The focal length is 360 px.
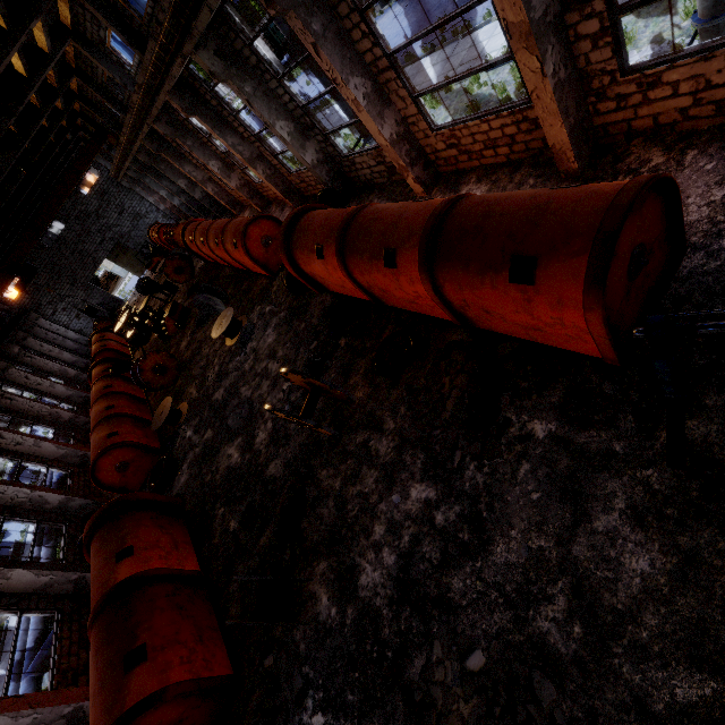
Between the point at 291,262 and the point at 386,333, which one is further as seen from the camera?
the point at 291,262

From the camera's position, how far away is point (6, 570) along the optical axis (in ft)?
36.9

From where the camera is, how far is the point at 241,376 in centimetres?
1385

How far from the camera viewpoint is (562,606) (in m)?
4.75

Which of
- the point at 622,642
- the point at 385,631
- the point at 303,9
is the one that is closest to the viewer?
the point at 622,642

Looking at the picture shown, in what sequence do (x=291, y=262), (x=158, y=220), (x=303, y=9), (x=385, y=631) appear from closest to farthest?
(x=385, y=631)
(x=303, y=9)
(x=291, y=262)
(x=158, y=220)

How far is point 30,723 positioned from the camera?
28.1 ft

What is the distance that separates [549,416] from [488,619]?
315 centimetres

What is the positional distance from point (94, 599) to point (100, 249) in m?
41.2

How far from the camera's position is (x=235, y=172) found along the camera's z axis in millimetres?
19891

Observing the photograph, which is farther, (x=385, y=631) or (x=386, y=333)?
(x=386, y=333)

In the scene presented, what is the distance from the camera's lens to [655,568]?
4.35 metres

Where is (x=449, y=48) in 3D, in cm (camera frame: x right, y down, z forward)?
(374, -1358, 1566)

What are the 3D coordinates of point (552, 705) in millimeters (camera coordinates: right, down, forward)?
(2288, 4132, 4371)

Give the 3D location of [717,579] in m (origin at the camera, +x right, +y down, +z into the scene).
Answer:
(3.92, 2.39, 4.00)

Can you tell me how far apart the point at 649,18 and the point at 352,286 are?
9.72m

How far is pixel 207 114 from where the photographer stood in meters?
14.7

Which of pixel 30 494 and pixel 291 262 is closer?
pixel 291 262

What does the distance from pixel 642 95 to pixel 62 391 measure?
33022 millimetres

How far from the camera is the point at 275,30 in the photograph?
4178cm

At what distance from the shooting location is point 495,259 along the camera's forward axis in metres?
5.52

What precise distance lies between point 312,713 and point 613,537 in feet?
19.2

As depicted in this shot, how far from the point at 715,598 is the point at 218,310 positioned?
63.2 ft
